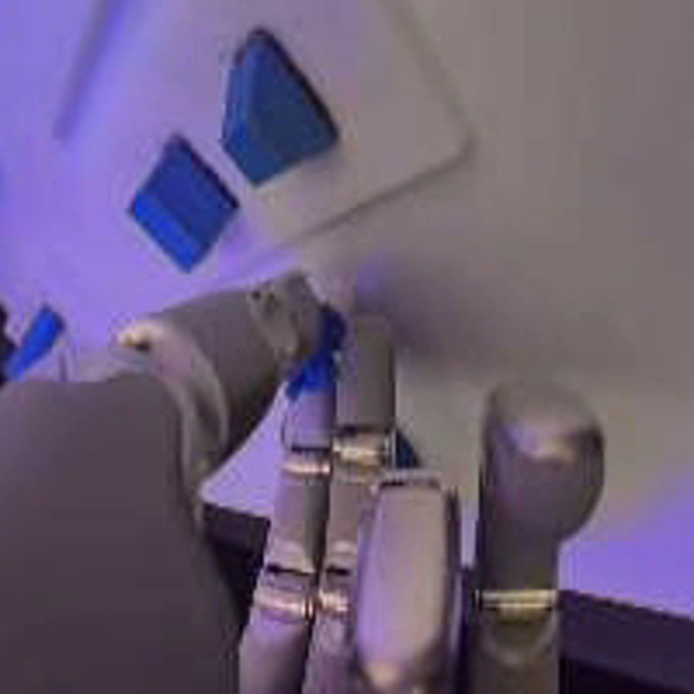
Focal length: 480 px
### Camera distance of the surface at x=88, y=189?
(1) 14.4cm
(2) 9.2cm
1

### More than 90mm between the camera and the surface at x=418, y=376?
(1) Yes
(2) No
1

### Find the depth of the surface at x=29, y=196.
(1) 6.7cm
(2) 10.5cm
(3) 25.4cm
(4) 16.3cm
4

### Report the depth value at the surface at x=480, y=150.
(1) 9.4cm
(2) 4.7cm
1

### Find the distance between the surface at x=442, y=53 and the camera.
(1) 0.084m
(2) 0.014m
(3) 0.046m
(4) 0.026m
1

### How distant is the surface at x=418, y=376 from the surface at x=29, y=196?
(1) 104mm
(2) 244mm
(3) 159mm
3

